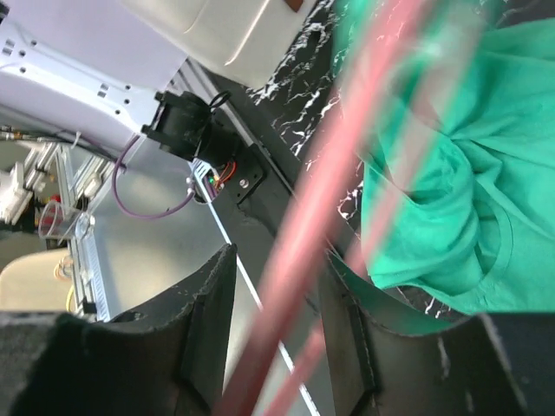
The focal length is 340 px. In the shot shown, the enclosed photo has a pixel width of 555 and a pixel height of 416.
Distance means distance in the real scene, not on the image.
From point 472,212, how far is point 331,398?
242 millimetres

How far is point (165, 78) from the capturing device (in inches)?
29.48

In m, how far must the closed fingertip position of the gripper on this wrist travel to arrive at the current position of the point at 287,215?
0.320

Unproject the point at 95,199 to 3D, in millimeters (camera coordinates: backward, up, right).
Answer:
(-843, 30, -463)

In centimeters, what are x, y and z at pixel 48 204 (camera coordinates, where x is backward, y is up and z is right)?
(-76.5, 1.7, -52.8)

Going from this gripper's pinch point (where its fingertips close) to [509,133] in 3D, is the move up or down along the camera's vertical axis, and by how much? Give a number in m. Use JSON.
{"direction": "up", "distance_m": 0.088}

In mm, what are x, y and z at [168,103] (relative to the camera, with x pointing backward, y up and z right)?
(-443, 142, -147)

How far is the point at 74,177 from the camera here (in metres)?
0.969

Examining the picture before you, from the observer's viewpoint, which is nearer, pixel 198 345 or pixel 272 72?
pixel 198 345

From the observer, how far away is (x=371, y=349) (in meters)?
0.063

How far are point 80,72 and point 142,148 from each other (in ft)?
1.173

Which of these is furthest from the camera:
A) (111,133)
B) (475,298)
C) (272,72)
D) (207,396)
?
(111,133)

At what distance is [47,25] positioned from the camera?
578 millimetres

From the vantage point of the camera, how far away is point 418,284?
33.3 centimetres

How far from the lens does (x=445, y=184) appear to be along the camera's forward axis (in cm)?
32.9

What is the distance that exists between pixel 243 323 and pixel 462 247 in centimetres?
29.6

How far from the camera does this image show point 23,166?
3.952ft

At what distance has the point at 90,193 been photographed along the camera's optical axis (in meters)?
0.853

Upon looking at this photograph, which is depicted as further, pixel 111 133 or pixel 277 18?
pixel 111 133

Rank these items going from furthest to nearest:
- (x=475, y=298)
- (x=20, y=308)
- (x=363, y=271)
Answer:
(x=20, y=308), (x=363, y=271), (x=475, y=298)

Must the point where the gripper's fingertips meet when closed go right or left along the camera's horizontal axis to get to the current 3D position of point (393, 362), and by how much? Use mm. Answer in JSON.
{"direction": "right", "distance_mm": 19}

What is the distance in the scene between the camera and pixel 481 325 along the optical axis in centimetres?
3.4

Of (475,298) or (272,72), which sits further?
(272,72)

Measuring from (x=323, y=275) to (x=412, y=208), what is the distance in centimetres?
24.8

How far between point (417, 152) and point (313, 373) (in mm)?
268

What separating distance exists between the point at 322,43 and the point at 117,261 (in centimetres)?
58.2

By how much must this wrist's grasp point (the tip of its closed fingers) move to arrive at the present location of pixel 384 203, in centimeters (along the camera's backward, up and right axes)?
(-21.5, 2.8, 11.3)
